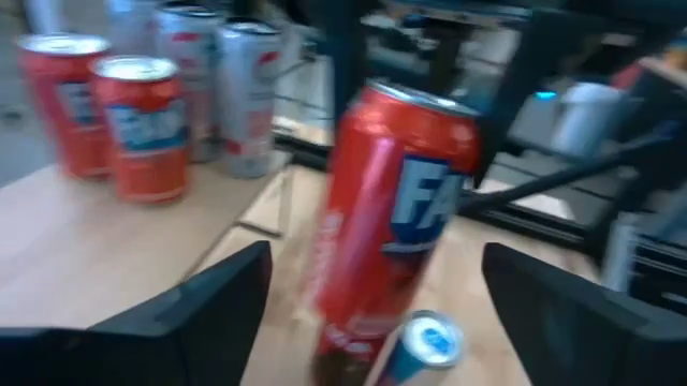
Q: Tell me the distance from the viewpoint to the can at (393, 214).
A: about 152 mm
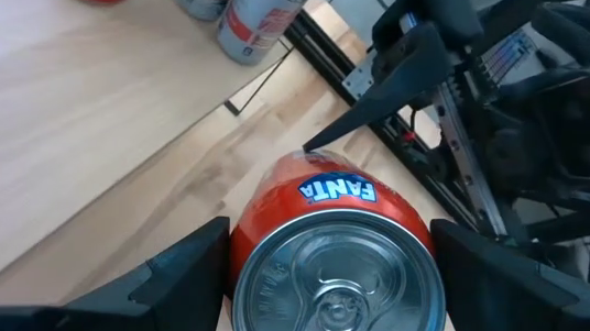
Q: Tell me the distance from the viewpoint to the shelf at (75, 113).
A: about 267 mm
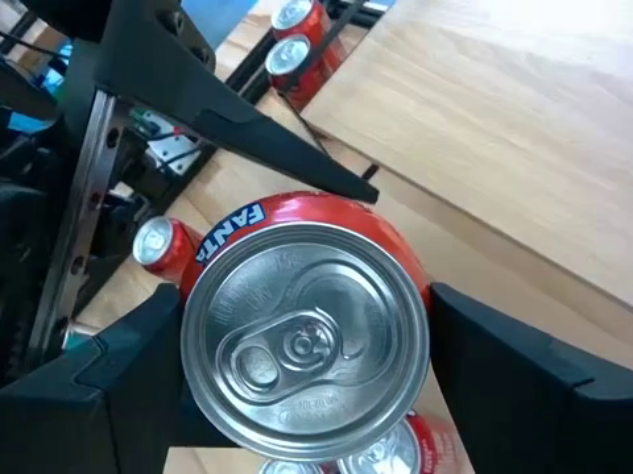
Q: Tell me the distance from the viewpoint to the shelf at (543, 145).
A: about 280 mm
